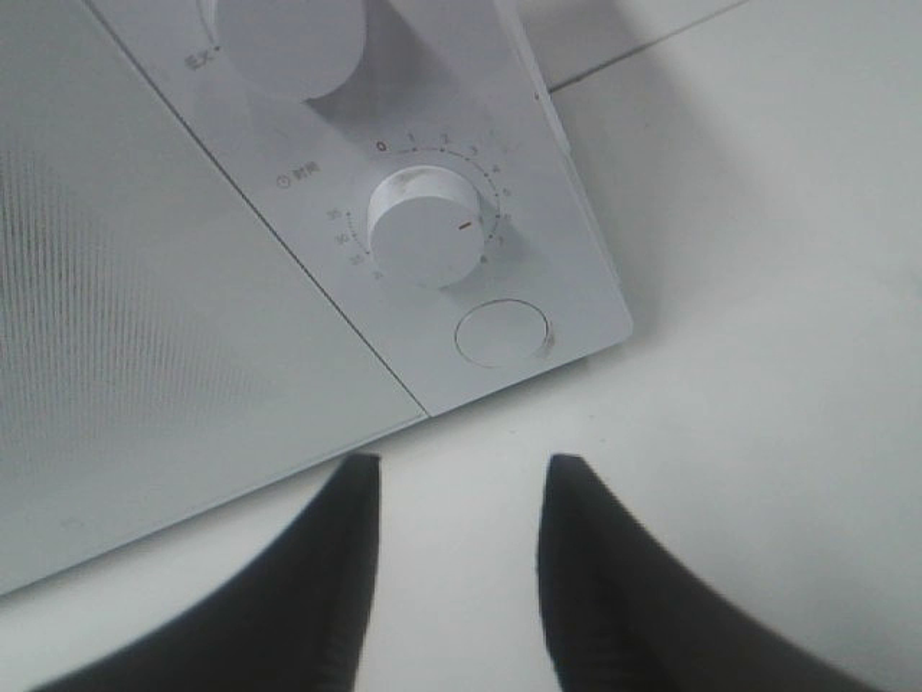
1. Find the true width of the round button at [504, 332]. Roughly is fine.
about 3 cm
